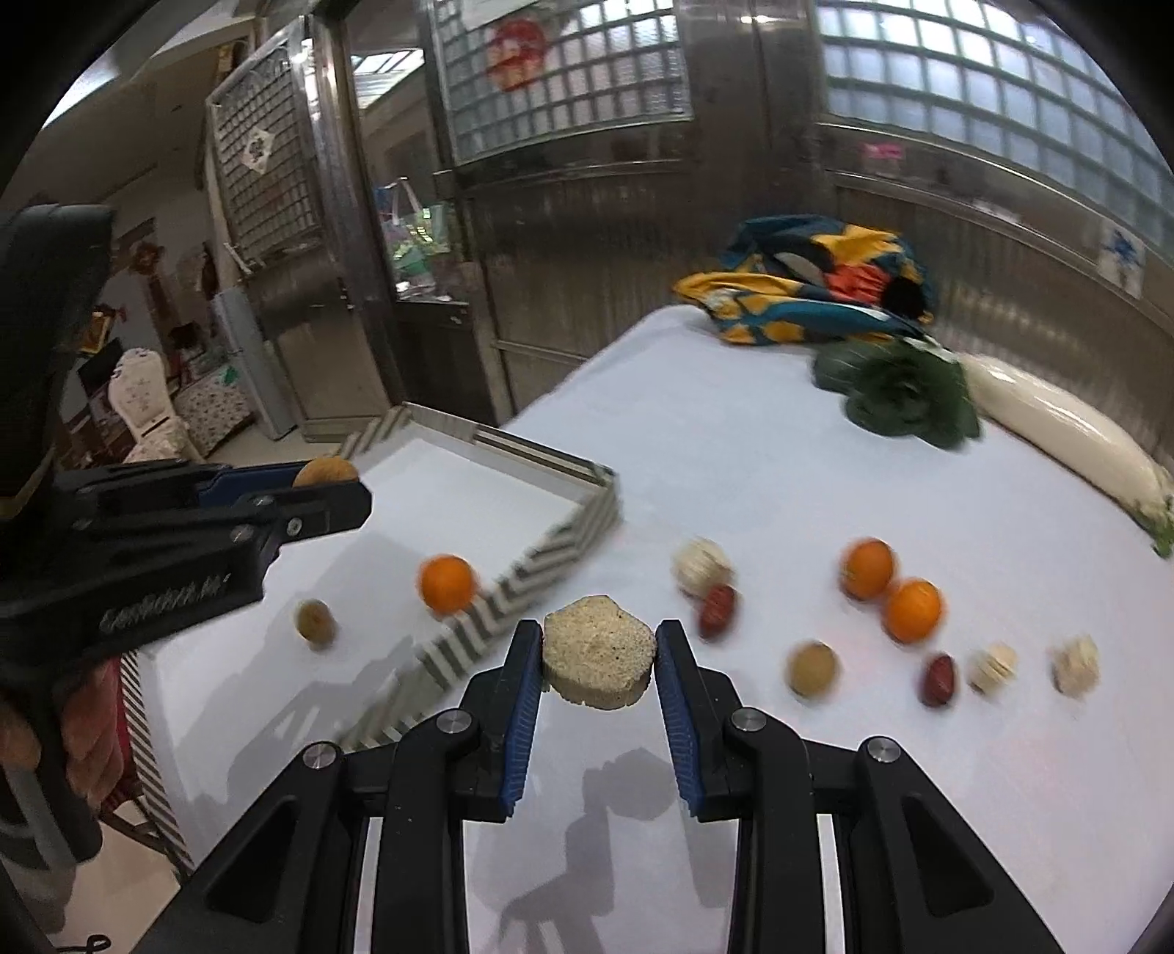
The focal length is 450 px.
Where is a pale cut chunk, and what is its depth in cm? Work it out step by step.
Pixel: (596, 650)
Endpoints: (598, 596), (598, 708)
Apparent span = 708 - 596 = 112 px
Physical span ≈ 3.0 cm
Depth = focal length · physical span / apparent span = 450 · 3.0 / 112 = 12.1 cm
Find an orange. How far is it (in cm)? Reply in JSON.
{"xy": [915, 607], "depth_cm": 17.7}
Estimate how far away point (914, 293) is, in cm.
39.7
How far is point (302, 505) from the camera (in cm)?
12.6
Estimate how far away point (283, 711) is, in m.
0.195
